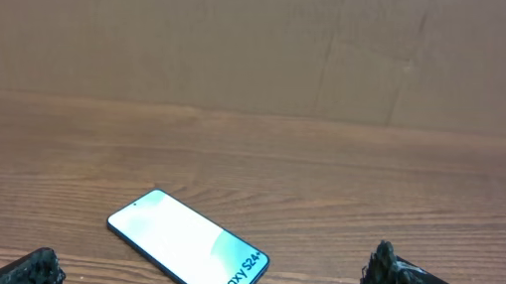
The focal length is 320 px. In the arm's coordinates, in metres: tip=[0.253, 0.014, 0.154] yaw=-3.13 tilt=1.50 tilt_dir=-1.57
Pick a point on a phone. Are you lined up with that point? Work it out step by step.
Phone: pixel (215, 265)
Going straight down, the gripper lands: below the picture
Error right in the picture ≈ 0.012 m
Error up in the picture ≈ 0.134 m
Picture right, in the arm's axes = (cos(yaw), sin(yaw)) = (cos(-3.13), sin(-3.13)) = (-1.000, -0.012)
Picture up, in the arm's axes = (-sin(yaw), cos(yaw)) = (0.012, -1.000)
Move = error right × picture right + error up × picture up = 0.012 × (-1.000, -0.012) + 0.134 × (0.012, -1.000) = (-0.010, -0.134) m
New position = tip + move = (0.253, 0.014) + (-0.010, -0.134) = (0.243, -0.120) m
Length of the move = √((-0.010)² + (-0.134)²) = 0.134 m
Lined up (within 0.02 m)? 0.134 ≥ 0.02, so no
